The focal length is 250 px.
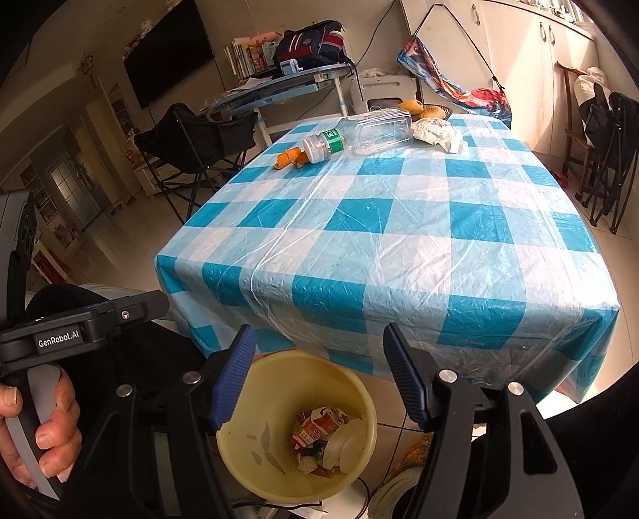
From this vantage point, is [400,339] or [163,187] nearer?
[400,339]

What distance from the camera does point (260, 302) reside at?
0.685ft

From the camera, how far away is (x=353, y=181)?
27.3cm

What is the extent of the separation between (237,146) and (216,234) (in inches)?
39.38

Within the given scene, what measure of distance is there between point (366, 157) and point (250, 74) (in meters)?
1.484

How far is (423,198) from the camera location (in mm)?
215

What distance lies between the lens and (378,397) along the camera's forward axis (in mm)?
471

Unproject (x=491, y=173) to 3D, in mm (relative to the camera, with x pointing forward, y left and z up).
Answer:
(219, -200, 109)

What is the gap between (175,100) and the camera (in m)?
1.602

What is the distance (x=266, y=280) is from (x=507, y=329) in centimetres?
18.3

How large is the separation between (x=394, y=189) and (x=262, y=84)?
3.619 ft

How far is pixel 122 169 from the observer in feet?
8.565

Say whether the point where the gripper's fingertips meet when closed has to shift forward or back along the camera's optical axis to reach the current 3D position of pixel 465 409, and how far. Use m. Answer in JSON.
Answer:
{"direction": "back", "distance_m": 0.073}

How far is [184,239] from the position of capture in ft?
0.918

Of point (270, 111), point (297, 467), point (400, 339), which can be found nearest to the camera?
point (400, 339)

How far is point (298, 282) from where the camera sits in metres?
0.181

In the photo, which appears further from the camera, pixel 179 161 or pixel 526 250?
pixel 179 161

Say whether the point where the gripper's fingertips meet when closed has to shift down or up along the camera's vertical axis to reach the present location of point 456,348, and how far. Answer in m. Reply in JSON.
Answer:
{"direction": "down", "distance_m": 0.024}

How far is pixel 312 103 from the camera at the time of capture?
4.433ft

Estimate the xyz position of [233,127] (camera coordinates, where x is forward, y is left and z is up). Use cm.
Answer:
(97.9, 40.7, 66.5)

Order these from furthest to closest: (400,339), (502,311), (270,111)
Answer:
(270,111) → (502,311) → (400,339)

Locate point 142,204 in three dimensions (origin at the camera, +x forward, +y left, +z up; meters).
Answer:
(2.324, 2.131, 0.760)

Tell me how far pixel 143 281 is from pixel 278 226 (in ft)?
4.512

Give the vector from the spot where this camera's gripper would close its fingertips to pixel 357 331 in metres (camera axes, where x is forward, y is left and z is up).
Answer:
(0.059, -0.029, -0.014)

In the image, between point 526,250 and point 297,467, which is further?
point 297,467

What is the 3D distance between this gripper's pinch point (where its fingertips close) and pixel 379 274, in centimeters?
6.1

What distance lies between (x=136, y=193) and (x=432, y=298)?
13.213 ft
